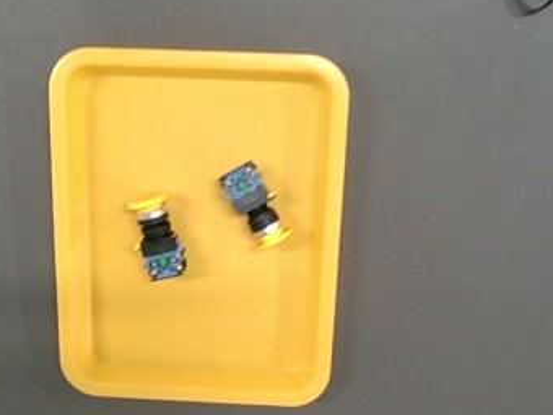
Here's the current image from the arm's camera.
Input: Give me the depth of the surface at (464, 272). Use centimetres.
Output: Approximately 61.7 centimetres.
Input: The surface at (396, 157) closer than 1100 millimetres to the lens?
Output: Yes.
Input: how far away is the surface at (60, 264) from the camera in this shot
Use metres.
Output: Approximately 0.585 metres.
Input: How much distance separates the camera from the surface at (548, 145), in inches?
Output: Approximately 23.4 inches.
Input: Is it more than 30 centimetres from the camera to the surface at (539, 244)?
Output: Yes.
